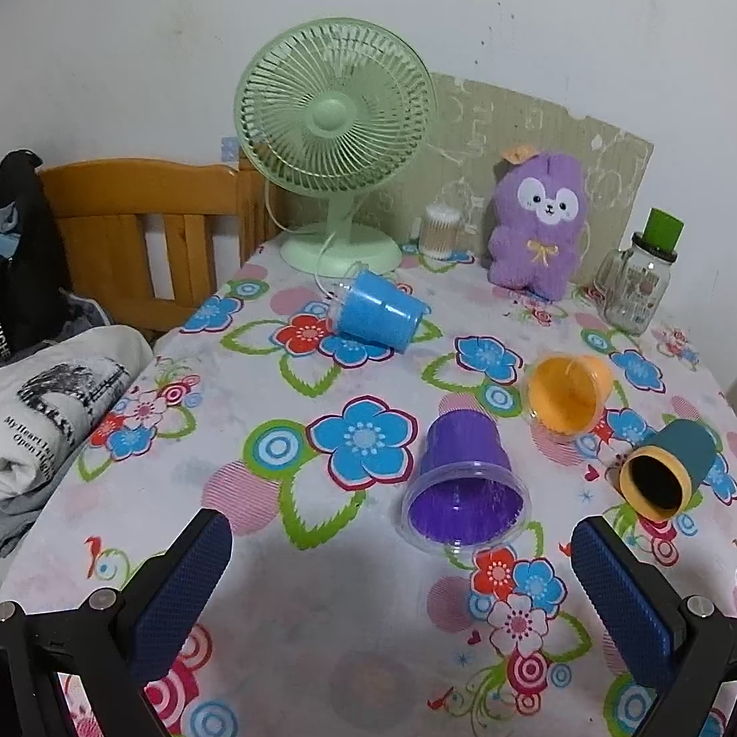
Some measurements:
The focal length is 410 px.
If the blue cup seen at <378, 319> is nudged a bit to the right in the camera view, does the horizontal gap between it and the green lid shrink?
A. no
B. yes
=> B
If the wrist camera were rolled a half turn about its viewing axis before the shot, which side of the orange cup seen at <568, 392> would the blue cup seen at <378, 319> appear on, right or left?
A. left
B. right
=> B
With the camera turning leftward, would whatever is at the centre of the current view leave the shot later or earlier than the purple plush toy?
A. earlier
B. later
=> B
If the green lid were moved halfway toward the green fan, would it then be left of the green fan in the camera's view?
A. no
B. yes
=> A
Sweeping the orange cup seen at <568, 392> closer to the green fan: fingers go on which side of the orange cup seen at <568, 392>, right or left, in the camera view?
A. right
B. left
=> A
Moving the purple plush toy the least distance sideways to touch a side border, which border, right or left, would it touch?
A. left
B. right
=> B
